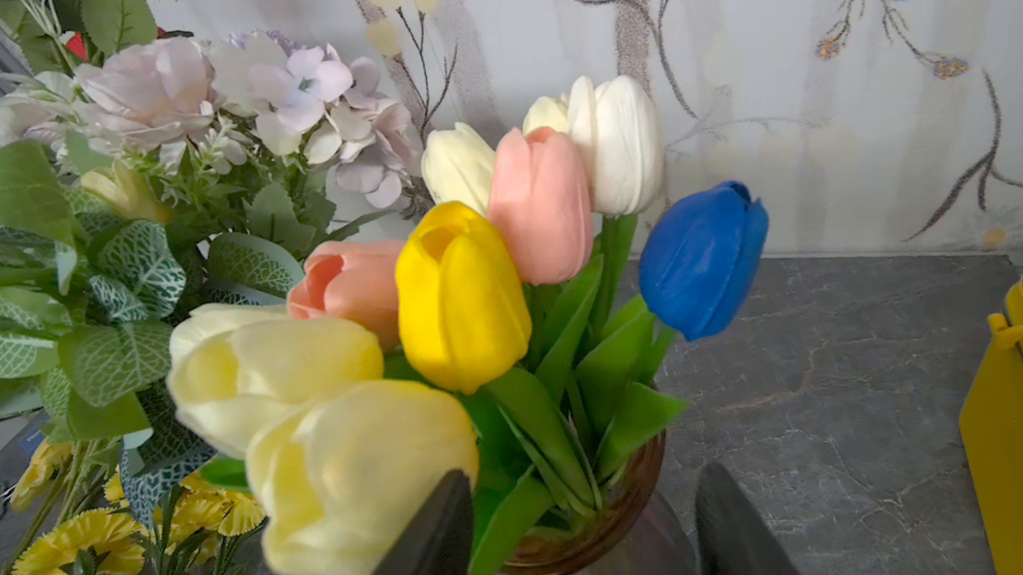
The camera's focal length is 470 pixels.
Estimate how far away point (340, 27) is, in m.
0.507
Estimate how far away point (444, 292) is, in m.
0.112
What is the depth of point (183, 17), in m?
0.536
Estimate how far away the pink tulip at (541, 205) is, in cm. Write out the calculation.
Physical size ≈ 3.1 cm
Edges: (488, 208), (591, 203)
Apparent size = sqrt((591 - 488)^2 + (208 - 203)^2) = 103 px
Depth = focal length * physical size / apparent size = 470 * 3.1 / 103 = 14.1 cm
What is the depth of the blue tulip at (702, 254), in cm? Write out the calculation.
Physical size ≈ 3.1 cm
Edges: (655, 227), (751, 282)
Apparent size = sqrt((751 - 655)^2 + (282 - 227)^2) = 111 px
Depth = focal length * physical size / apparent size = 470 * 3.1 / 111 = 13.1 cm
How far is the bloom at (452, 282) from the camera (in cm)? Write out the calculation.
Physical size ≈ 4.3 cm
Edges: (432, 209), (481, 385)
Apparent size = sqrt((481 - 432)^2 + (385 - 209)^2) = 183 px
Depth = focal length * physical size / apparent size = 470 * 4.3 / 183 = 11.0 cm
